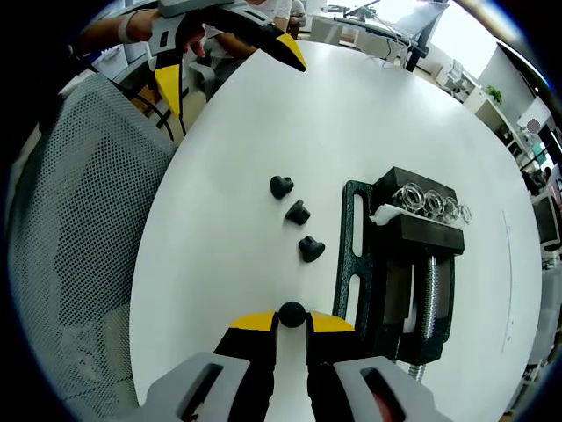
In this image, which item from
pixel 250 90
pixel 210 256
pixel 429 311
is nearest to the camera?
pixel 429 311

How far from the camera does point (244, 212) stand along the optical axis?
0.489 feet

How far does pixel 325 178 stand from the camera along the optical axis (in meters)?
0.164

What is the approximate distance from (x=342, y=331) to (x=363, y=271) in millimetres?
61

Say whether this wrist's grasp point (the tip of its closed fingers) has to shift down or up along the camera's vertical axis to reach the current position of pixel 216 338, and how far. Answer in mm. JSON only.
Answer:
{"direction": "down", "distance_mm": 26}

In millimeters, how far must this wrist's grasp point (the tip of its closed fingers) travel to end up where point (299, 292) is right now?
12

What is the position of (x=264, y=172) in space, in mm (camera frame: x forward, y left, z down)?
(163, 22, -45)

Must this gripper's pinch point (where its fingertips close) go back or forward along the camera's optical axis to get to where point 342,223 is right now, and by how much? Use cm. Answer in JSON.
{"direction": "forward", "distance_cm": 2.3}

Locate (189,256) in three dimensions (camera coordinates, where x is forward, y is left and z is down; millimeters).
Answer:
(134, 81, 27)

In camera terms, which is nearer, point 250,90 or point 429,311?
point 429,311

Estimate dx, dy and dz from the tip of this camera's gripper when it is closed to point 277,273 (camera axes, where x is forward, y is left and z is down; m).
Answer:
(0.009, 0.012, -0.024)

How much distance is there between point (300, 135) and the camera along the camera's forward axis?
0.181 metres

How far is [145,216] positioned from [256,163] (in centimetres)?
14.5

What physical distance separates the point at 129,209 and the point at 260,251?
0.525ft

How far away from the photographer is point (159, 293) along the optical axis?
0.121 m

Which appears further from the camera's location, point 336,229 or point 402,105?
point 402,105

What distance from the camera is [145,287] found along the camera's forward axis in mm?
121

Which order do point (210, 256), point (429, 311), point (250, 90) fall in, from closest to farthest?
point (429, 311), point (210, 256), point (250, 90)

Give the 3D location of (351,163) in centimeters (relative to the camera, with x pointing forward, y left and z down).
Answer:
(17.2, -6.2, -5.8)

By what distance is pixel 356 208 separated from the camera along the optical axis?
0.153 m

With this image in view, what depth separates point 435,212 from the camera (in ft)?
0.343

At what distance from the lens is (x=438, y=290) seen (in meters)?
0.105

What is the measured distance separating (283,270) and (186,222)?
91mm

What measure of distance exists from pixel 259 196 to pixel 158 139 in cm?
14.5

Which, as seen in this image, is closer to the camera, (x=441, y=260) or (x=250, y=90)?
(x=441, y=260)

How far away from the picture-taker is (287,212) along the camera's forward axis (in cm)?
15.1

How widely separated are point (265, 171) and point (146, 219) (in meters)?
0.151
